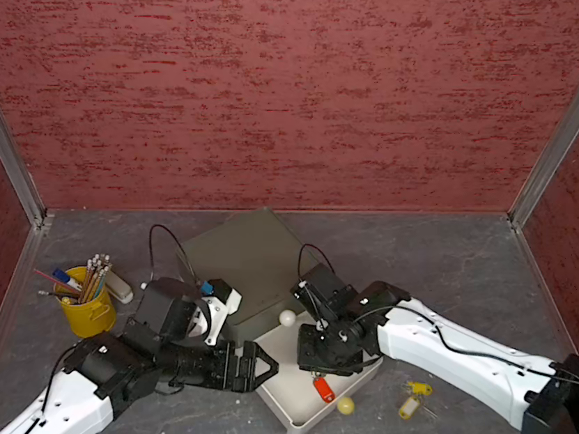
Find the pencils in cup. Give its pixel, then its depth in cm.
(83, 291), 93.7 cm
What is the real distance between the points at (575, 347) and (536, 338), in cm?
11.2
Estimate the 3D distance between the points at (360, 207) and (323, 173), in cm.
15.3
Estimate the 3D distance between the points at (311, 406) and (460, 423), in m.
0.286
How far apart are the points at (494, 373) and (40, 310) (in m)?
0.886
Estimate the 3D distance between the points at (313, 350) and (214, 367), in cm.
18.3
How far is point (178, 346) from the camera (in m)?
0.630
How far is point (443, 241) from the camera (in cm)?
118.8
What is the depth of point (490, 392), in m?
0.505
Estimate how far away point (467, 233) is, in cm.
120.6
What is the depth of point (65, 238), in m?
1.182
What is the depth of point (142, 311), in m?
0.583
